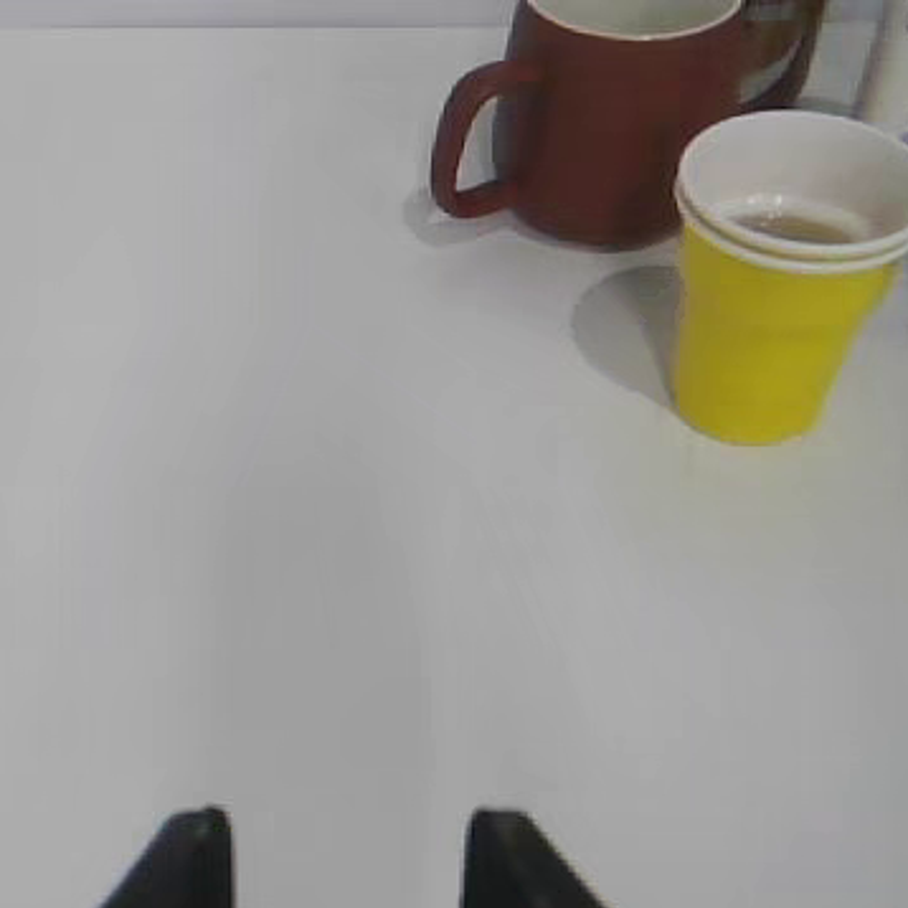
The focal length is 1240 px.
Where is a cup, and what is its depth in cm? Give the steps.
Location: (774, 305)
Endpoints: (802, 433), (806, 113)
Size in pixels = sqrt((806 - 802)**2 + (433 - 113)**2) = 320 px
Actual size ~ 9.7 cm
Depth = focal length * actual size / size in pixels = 1240 * 9.7 / 320 = 37.6 cm
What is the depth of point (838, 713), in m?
0.33
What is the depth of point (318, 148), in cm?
53.9
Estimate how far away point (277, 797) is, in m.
0.32
